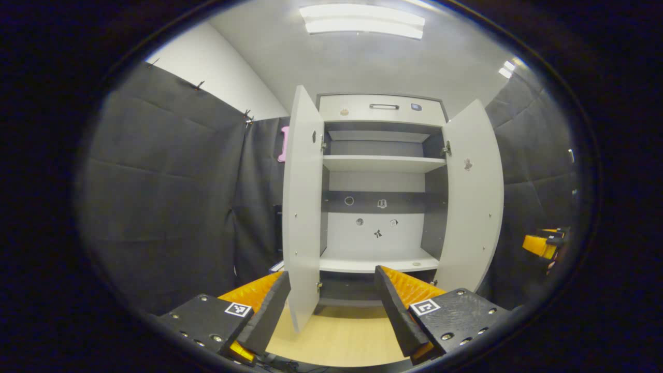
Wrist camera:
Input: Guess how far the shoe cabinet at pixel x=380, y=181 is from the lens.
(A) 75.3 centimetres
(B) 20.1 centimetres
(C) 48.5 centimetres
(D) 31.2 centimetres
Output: A
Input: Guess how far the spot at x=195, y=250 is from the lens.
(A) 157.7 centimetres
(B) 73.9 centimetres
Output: B
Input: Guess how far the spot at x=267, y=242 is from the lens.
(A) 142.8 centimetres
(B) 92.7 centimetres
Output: B
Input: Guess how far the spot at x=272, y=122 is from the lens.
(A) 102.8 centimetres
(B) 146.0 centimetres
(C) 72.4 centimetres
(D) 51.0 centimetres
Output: A
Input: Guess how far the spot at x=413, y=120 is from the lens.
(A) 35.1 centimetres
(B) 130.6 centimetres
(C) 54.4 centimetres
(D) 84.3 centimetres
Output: C
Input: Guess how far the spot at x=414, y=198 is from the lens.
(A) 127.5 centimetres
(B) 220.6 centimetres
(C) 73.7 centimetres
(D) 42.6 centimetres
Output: C
